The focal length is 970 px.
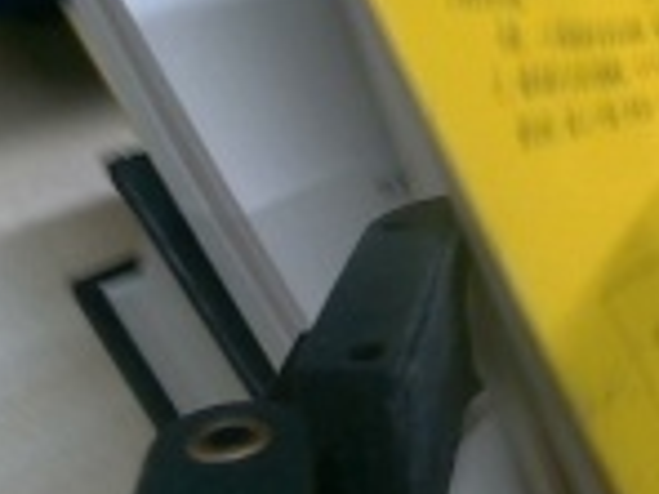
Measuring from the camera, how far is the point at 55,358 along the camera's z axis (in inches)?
6.08

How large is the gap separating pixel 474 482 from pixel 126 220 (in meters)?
0.083

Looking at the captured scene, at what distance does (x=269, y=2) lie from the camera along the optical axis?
0.430 ft

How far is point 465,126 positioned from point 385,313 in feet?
0.109

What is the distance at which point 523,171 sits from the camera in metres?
0.108

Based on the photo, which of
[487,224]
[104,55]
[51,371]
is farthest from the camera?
[51,371]

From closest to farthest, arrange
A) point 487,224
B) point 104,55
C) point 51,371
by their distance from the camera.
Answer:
point 487,224 → point 104,55 → point 51,371

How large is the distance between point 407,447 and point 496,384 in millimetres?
36

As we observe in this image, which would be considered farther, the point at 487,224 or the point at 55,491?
the point at 55,491

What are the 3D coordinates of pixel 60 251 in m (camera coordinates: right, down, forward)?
(-0.040, 0.000, 0.162)

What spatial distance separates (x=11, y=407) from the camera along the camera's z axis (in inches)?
5.89

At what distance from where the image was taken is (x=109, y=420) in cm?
15.3

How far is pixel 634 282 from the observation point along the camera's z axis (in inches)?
4.34

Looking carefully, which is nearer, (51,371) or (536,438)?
(536,438)

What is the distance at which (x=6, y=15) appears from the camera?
174mm

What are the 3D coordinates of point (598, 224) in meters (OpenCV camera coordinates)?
(0.032, -0.003, 0.111)

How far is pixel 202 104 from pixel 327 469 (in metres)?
0.061

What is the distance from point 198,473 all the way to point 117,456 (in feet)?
0.289

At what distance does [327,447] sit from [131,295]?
89mm

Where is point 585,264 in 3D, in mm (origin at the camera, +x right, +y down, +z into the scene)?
(29, 2, 107)

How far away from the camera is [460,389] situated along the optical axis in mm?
89

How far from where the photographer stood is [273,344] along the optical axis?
120 mm

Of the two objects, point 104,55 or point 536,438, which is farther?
point 104,55
